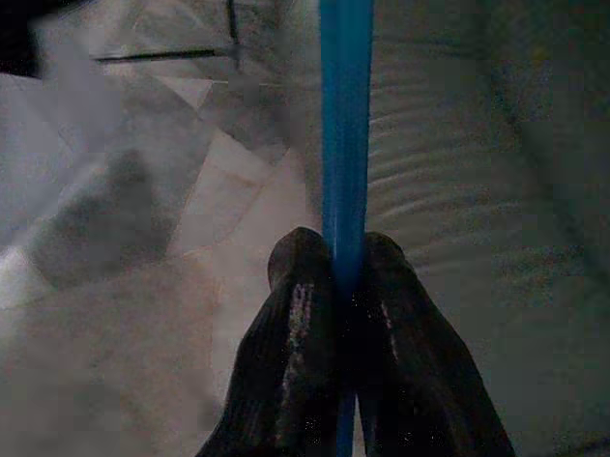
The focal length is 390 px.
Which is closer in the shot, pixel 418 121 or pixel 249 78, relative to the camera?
pixel 418 121

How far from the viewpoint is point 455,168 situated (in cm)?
42.1

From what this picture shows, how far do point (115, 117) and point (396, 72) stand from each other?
0.69 meters

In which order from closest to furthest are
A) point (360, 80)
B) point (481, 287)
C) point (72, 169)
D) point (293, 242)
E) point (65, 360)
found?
point (360, 80) < point (293, 242) < point (481, 287) < point (65, 360) < point (72, 169)

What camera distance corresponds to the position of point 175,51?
1.00 meters

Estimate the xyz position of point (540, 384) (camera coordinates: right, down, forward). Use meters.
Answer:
(0.199, 0.131, 0.329)

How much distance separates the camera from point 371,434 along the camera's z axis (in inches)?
2.59

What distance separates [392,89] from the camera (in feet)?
1.49

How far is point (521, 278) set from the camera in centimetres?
37.7

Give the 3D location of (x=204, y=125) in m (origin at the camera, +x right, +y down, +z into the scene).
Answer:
(-0.236, -0.244, 0.921)

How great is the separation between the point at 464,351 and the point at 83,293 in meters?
0.78

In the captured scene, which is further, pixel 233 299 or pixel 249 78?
pixel 249 78

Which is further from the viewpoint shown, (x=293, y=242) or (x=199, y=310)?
(x=199, y=310)

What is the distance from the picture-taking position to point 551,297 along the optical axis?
0.38 metres

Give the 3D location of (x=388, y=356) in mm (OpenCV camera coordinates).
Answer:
(13, 20, 61)

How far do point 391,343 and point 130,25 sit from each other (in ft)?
4.00

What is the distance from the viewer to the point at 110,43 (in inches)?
39.06

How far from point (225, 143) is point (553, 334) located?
0.75m

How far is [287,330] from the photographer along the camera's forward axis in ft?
0.20

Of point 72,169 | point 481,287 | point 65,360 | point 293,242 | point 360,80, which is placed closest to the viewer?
point 360,80

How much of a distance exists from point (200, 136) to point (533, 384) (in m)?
0.80

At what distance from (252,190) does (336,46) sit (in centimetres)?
81.7

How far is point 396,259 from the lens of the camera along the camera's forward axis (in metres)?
0.08
